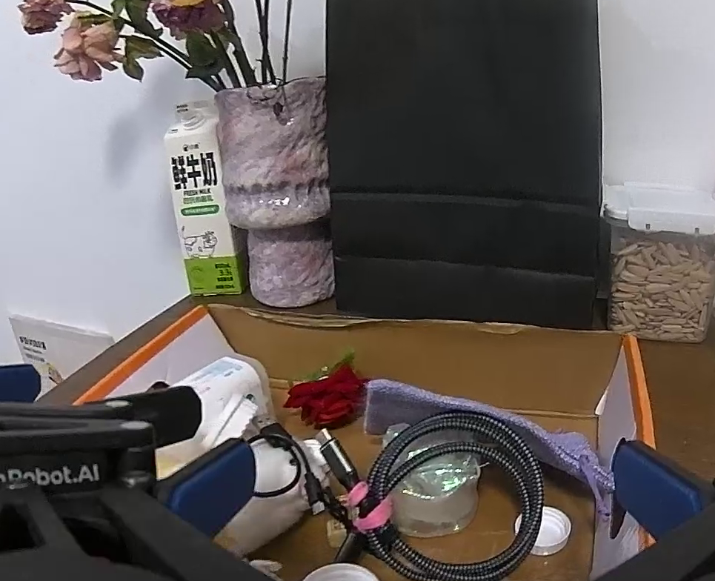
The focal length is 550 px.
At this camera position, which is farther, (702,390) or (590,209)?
(590,209)

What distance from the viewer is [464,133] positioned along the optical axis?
0.46 m

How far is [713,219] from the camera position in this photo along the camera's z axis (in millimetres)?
383

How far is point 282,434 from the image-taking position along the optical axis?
1.005ft

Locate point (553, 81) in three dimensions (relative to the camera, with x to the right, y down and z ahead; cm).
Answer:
(15.2, -17.0, 40.0)

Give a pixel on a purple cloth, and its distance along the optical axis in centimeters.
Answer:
(428, 404), 26.9 centimeters

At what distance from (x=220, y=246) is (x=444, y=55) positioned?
0.34 metres

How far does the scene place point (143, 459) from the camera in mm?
124

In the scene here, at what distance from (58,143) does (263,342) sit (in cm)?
70.1

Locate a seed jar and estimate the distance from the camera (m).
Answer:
(658, 267), 0.422 m

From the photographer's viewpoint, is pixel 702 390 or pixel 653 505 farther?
pixel 702 390

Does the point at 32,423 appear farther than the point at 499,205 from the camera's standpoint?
No

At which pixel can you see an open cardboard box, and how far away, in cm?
(421, 349), 38.8 cm

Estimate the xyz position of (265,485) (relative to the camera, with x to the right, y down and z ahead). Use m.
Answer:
(-0.050, 0.100, 0.274)

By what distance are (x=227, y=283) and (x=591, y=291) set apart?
42.1 centimetres

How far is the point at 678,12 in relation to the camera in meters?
0.42

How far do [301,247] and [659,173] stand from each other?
0.38 m

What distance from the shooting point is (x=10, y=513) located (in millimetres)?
74

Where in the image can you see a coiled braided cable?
(473, 497)

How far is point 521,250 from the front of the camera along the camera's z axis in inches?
18.40

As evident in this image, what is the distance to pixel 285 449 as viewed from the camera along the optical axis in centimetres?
30.0
